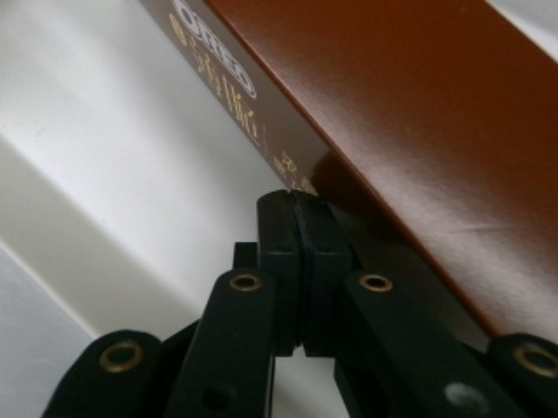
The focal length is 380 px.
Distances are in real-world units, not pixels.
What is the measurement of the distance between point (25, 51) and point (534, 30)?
0.200 metres

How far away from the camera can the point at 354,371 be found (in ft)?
0.242

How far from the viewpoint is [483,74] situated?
0.081 meters

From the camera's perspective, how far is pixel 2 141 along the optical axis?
13.6cm

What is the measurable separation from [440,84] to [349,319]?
51 millimetres

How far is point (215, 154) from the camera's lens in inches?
5.31

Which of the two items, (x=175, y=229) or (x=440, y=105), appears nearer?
(x=440, y=105)

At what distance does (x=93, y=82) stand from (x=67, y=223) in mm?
57

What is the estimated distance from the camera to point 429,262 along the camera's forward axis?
72mm

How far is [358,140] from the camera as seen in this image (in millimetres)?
76

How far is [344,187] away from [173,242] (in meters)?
0.068

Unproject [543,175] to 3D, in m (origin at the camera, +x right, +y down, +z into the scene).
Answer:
(0.055, -0.007, 0.082)

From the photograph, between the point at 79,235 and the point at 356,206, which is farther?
the point at 79,235

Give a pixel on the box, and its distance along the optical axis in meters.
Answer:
[452,131], 0.078 meters

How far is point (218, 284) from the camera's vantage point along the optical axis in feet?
0.229

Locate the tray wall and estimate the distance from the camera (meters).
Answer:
[103, 148], 0.136 meters

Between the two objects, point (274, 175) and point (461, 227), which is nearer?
point (461, 227)

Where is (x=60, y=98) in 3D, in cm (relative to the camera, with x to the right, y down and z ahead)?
(-8.5, -4.3, 14.2)

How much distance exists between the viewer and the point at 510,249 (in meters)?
0.073
